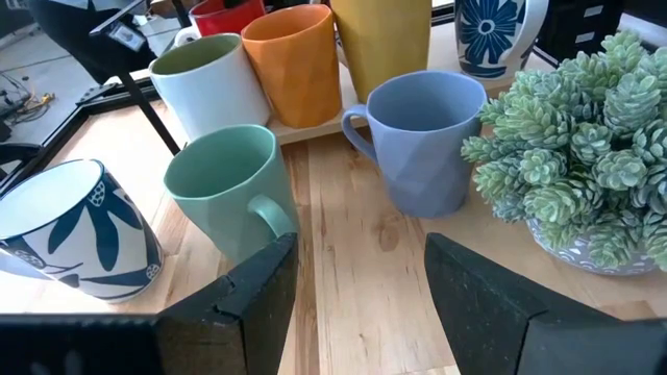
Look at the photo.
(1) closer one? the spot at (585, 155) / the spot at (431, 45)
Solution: In this photo, of the spot at (585, 155) and the spot at (431, 45), the one closer to the camera is the spot at (585, 155).
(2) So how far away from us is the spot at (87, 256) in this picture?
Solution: From the lens, the spot at (87, 256) is about 24.7 cm away.
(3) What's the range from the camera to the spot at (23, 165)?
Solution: From the viewpoint of this photo, the spot at (23, 165) is 49.2 cm away.
